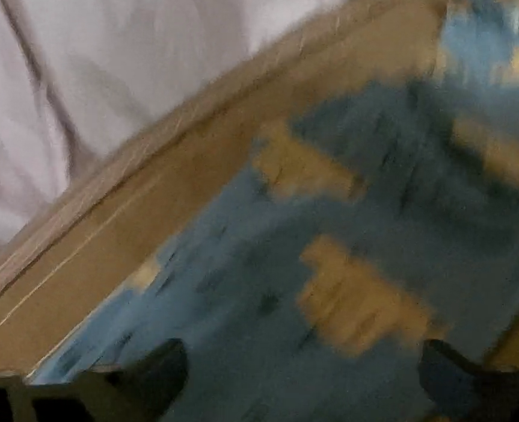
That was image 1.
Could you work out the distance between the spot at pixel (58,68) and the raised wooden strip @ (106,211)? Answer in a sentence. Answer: The spot at pixel (58,68) and the raised wooden strip @ (106,211) sit about 13.6cm from each other.
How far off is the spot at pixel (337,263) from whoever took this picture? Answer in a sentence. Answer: The spot at pixel (337,263) has a depth from the camera of 24.5cm.
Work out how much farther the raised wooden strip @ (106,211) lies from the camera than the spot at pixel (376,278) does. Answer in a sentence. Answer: The depth of the raised wooden strip @ (106,211) exceeds that of the spot at pixel (376,278) by 14.3cm.
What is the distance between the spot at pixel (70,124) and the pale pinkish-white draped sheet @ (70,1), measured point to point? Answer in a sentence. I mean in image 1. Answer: The direct distance between the spot at pixel (70,124) and the pale pinkish-white draped sheet @ (70,1) works out to 11.4cm.
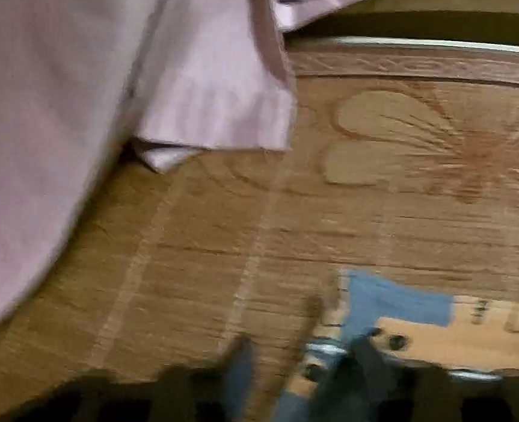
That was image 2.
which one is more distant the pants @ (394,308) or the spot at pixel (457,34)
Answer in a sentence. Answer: Of the pants @ (394,308) and the spot at pixel (457,34), the more distant from the viewpoint is the spot at pixel (457,34).
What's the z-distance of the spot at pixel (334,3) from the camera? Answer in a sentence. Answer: The spot at pixel (334,3) has a depth from the camera of 33.7cm.
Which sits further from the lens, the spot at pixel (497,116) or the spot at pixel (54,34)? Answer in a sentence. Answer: Comparing the spot at pixel (497,116) and the spot at pixel (54,34), the more distant object is the spot at pixel (497,116).
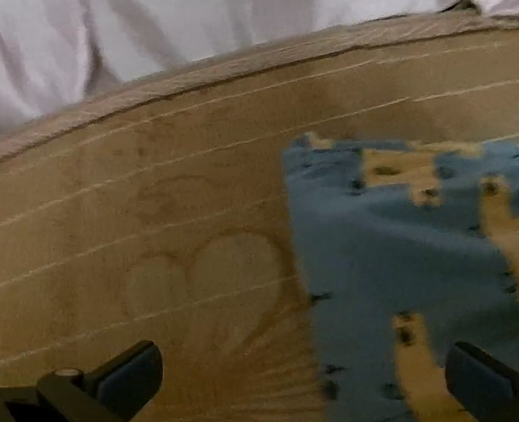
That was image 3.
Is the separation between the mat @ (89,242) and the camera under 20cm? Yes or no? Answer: No
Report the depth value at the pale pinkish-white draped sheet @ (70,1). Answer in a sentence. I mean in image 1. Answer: The photo places the pale pinkish-white draped sheet @ (70,1) at a depth of 33.4cm.
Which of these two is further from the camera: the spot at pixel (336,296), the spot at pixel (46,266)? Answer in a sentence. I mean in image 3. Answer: Between the spot at pixel (336,296) and the spot at pixel (46,266), the one lying at greater depth is the spot at pixel (46,266).
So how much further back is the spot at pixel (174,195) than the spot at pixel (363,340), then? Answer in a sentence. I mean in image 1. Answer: Along the optical axis, the spot at pixel (174,195) is offset behind the spot at pixel (363,340) by 15.5cm.
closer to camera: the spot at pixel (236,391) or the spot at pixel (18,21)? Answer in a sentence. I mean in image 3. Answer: Comparing the spot at pixel (236,391) and the spot at pixel (18,21), the smaller distance from the camera belongs to the spot at pixel (236,391).
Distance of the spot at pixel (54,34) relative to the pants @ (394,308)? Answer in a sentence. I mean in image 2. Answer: The Euclidean distance from the pants @ (394,308) to the spot at pixel (54,34) measures 20.3cm.
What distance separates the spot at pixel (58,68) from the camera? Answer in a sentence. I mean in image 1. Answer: The distance from the camera to the spot at pixel (58,68) is 35.6cm.
